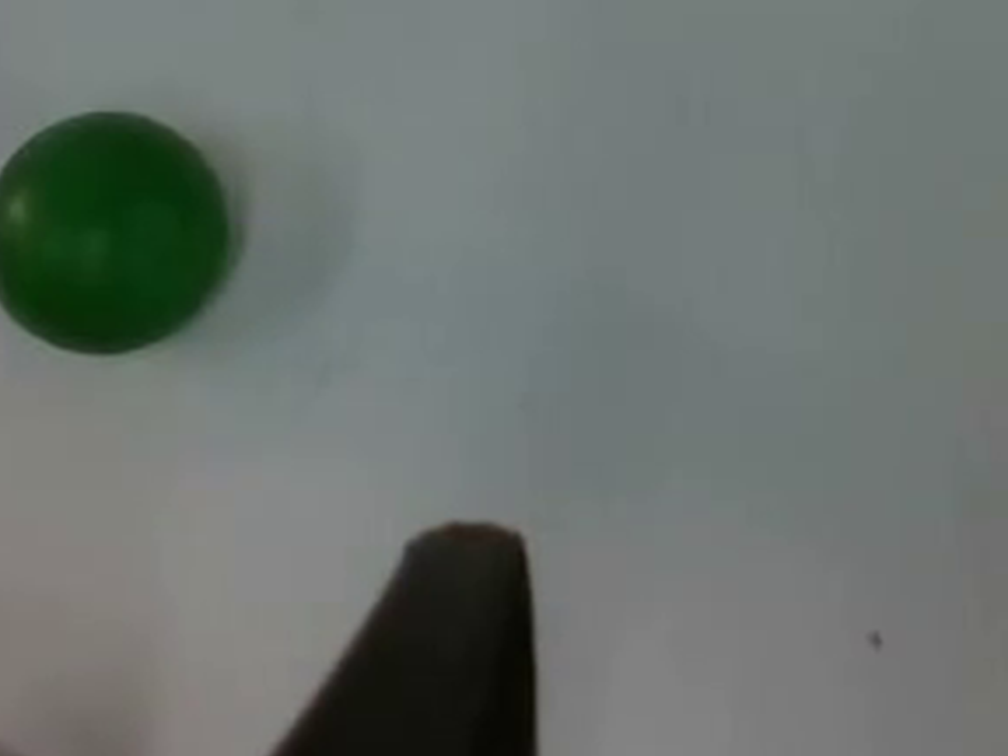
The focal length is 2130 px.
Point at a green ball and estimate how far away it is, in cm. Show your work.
Location: (110, 215)
Edges: (19, 319), (190, 148)
Span in the image = sqrt((190 - 19)**2 + (319 - 148)**2) = 242 px
Actual span ~ 4.3 cm
Depth = focal length * actual span / span in the image = 2130 * 4.3 / 242 = 37.8 cm
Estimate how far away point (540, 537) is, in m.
0.39
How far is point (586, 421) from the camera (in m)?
0.40
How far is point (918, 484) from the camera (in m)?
0.40
